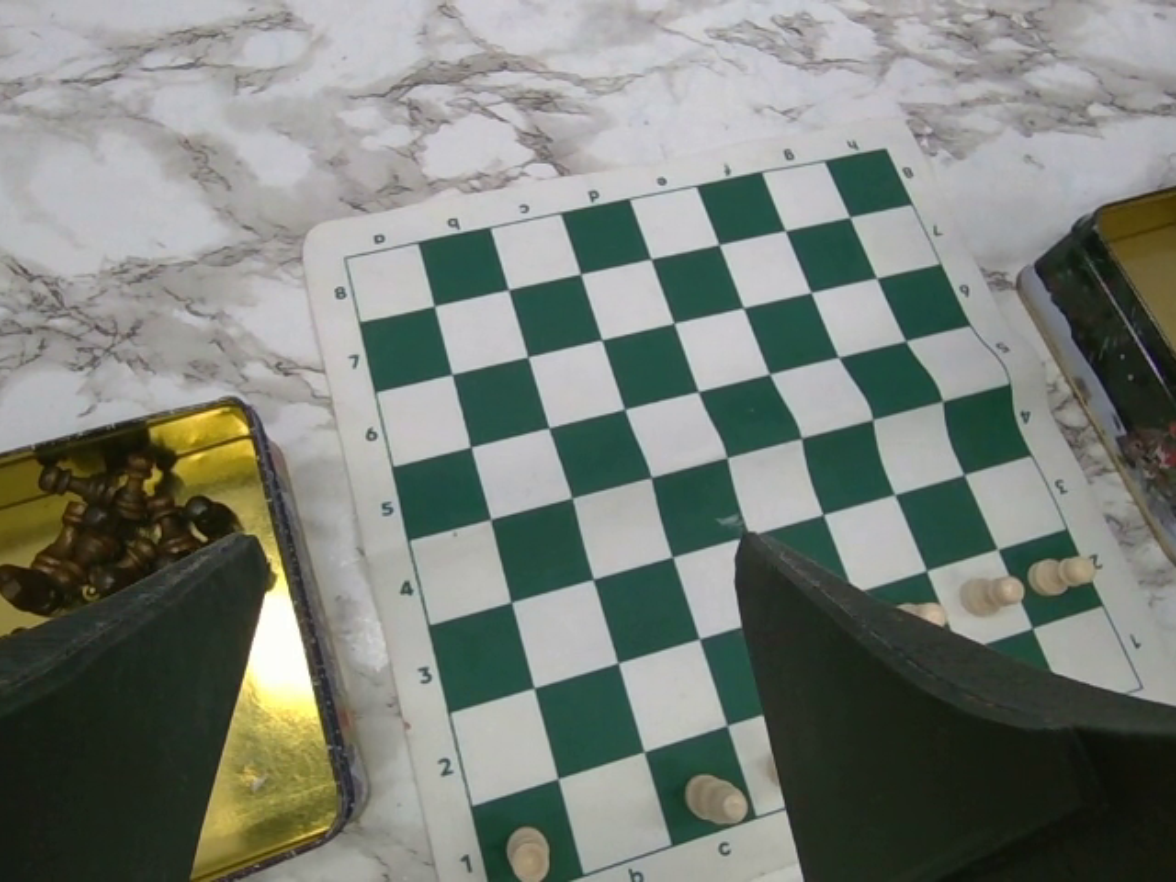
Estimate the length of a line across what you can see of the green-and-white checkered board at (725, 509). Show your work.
Real span: about 33.2 cm
Endpoints: (375, 587), (1059, 435)
Span in pixels = sqrt((1059 - 375)^2 + (587 - 435)^2) = 701 px
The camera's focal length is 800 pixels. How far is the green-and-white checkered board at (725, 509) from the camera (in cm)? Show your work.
Depth = focal length * real span / span in pixels = 800 * 33.2 / 701 = 37.9 cm
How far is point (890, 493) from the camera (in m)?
0.369
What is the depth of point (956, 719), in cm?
7.3
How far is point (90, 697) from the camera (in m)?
0.090
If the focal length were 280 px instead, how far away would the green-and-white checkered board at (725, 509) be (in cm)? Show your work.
Depth = focal length * real span / span in pixels = 280 * 33.2 / 701 = 13.3 cm
